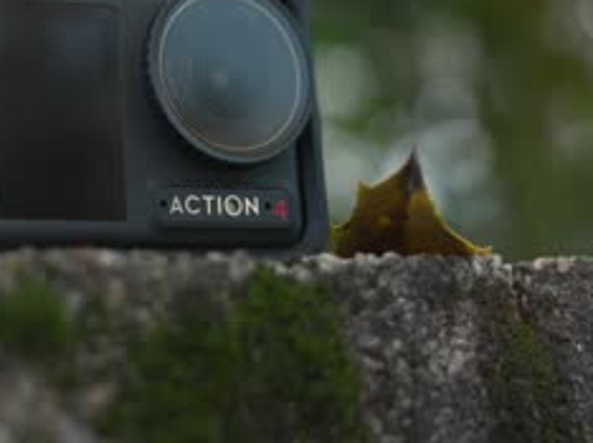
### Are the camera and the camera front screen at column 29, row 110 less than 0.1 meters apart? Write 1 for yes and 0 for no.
0

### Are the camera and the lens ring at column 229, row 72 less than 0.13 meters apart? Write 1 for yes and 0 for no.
0

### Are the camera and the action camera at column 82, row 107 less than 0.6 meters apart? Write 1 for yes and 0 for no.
1

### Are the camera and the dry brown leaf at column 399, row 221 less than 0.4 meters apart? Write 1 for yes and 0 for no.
1

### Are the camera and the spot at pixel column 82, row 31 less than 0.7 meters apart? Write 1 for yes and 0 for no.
1

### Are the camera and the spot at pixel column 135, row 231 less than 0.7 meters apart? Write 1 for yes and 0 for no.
1

